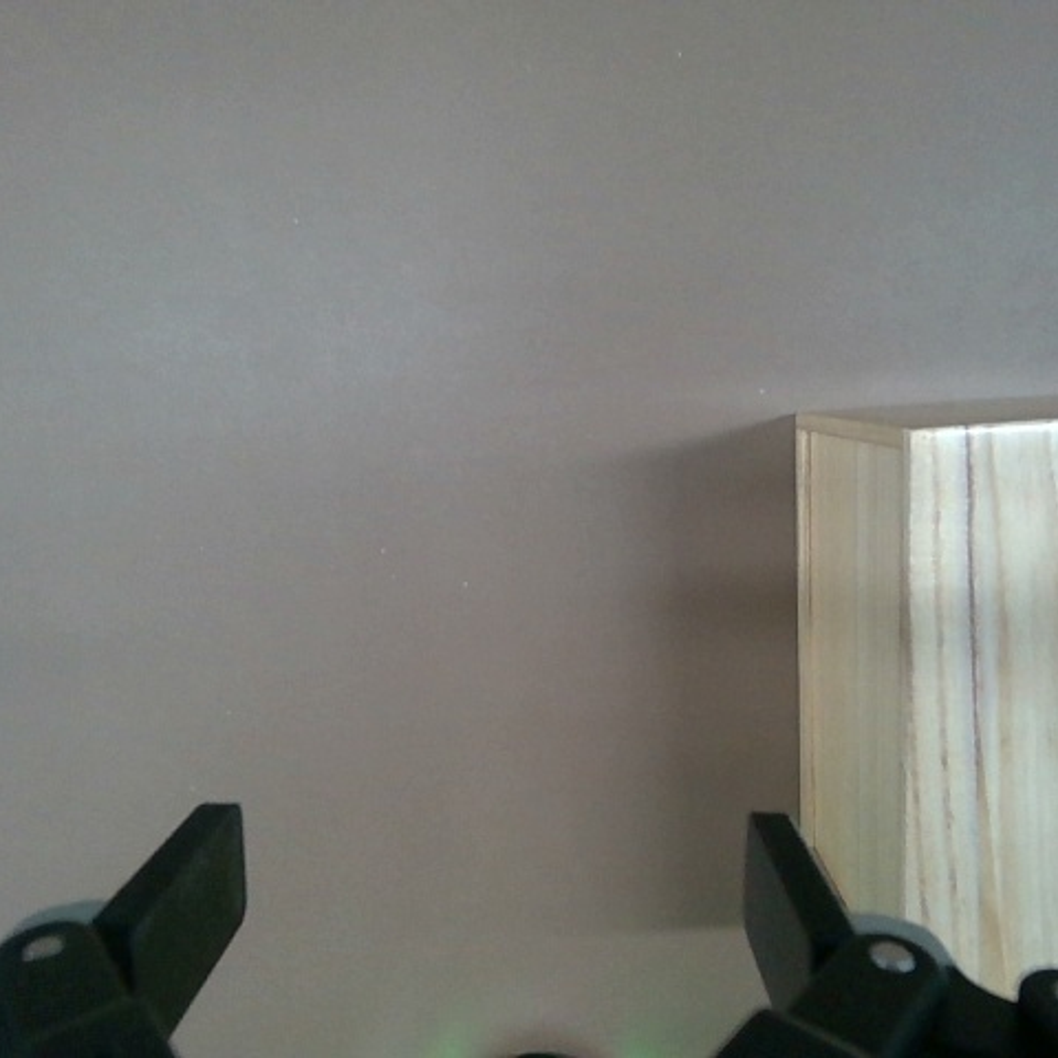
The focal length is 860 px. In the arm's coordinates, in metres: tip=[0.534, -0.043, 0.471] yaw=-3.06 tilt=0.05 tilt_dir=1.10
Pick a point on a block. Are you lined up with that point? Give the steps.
Block: pixel (1023, 567)
Spot straight below the gripper: (553, 537)
Offset right in the picture ≈ 0.235 m
Offset up in the picture ≈ 0.008 m (measured in the arm's xy plane; from this camera angle, the point appears below the landing spot)
Picture right, in the arm's axes = (cos(yaw), sin(yaw)) = (cos(-3.06), sin(-3.06)) = (-0.997, -0.082)
Picture up, in the arm's axes = (-sin(yaw), cos(yaw)) = (0.082, -0.997)
Move = offset right · picture right + offset up · picture up = 0.235 · (-0.997, -0.082) + 0.008 · (0.082, -0.997) = (-0.234, -0.027) m
Goal = tip + move = (0.534, -0.043) + (-0.234, -0.027) = (0.300, -0.070) m
Length of the move = √((-0.234)² + (-0.027)²) = 0.236 m
Lined up (within 0.02 m)? 0.236 ≥ 0.02, so no
